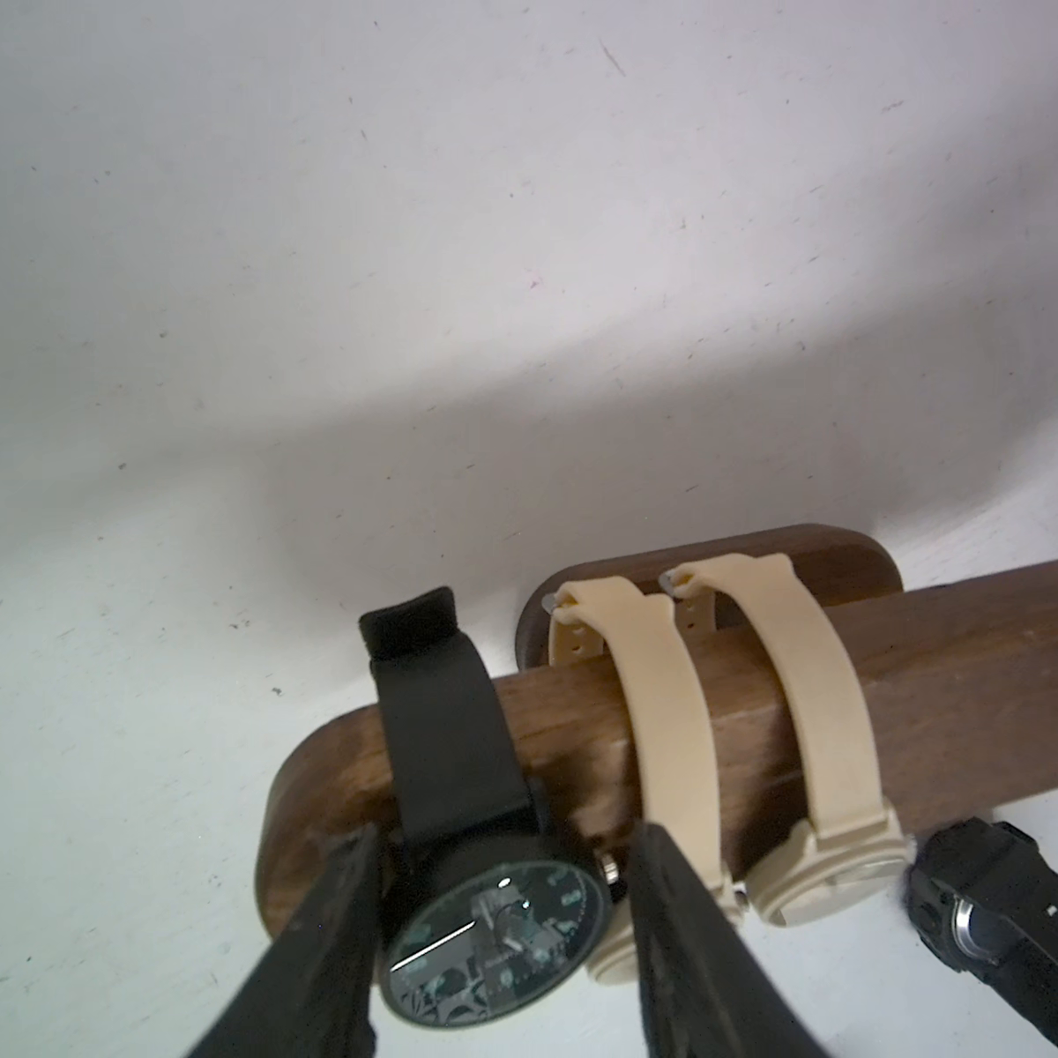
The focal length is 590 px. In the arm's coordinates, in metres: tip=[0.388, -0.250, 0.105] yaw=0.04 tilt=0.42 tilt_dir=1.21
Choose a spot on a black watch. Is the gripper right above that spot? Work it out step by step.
Black watch: at (490, 935)
Spot straight below the gripper: (512, 857)
Error right in the image ≈ -0.004 m
Error up in the image ≈ -0.012 m
Image right, in the arm's axes = (cos(yaw), sin(yaw)) = (cos(0.04), sin(0.04)) = (0.999, 0.040)
Image up, in the arm's axes = (-sin(yaw), cos(yaw)) = (-0.040, 0.999)
Move = error right × image right + error up × image up = -0.004 × (0.999, 0.040) + (-0.012) × (-0.040, 0.999) = (-0.004, -0.012) m
Target = tip + move = (0.388, -0.250) + (-0.004, -0.012) = (0.384, -0.262) m
Length of the move = √((-0.004)² + (-0.012)²) = 0.013 m
Lined up (within 0.02 m)? 0.013 < 0.02, so yes
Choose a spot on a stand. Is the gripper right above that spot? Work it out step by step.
Stand: at (957, 696)
Spot straight below the gripper: (512, 857)
Error right in the image ≈ 0.093 m
Error up in the image ≈ 0.015 m
Image right, in the arm's axes = (cos(yaw), sin(yaw)) = (cos(0.04), sin(0.04)) = (0.999, 0.040)
Image up, in the arm's axes = (-sin(yaw), cos(yaw)) = (-0.040, 0.999)
Move = error right × image right + error up × image up = 0.093 × (0.999, 0.040) + 0.015 × (-0.040, 0.999) = (0.092, 0.019) m
Target = tip + move = (0.388, -0.250) + (0.092, 0.019) = (0.480, -0.231) m
Length of the move = √(0.092² + 0.019²) = 0.094 m
Lined up (within 0.02 m)? 0.094 ≥ 0.02, so no
